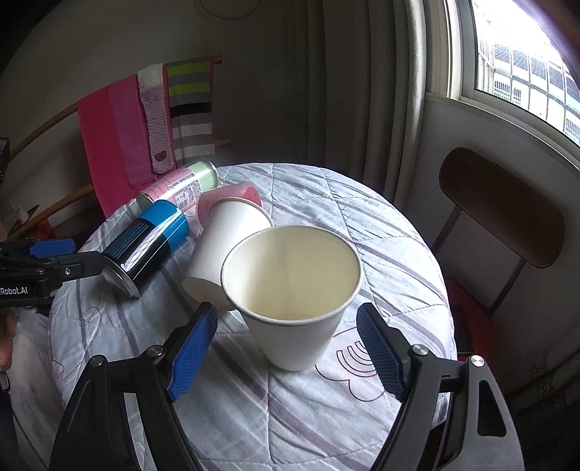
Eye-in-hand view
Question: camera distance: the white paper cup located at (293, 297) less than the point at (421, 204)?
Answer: Yep

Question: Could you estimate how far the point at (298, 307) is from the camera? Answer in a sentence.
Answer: From the lens, the point at (298, 307) is about 16.9 centimetres away.

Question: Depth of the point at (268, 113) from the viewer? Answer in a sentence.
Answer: The distance between the lens and the point at (268, 113) is 123.3 centimetres.

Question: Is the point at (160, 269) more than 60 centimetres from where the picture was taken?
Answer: Nope

